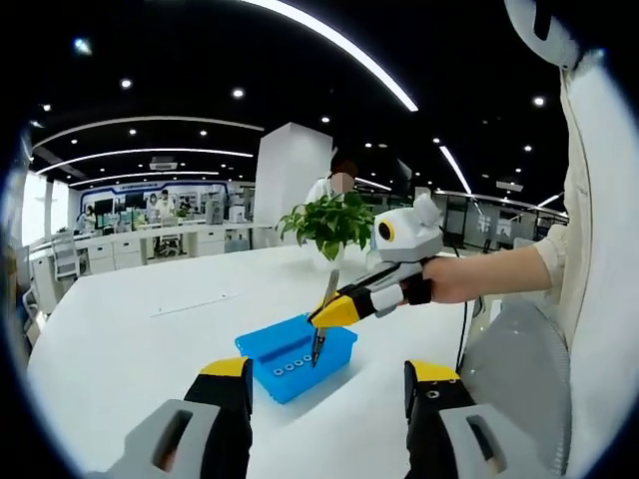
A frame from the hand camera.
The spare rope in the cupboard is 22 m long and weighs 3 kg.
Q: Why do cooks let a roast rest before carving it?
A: Resting helps the meat hold on to its juices when it is cut.
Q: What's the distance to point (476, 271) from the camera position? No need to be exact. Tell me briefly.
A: It's roughly 8 in from the lens.
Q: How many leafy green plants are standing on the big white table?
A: Just one
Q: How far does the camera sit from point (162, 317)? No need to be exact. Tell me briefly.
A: Depth: 15 in.
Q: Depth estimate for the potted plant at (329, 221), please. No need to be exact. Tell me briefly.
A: About 29 in from the camera.
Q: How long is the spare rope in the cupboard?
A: The spare rope in the cupboard is 22 m long.
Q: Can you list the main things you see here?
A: White table, blue tray, small rings, leafy plant, hand-held gripper, people, desks, ceiling lights
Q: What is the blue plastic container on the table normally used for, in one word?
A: Storage
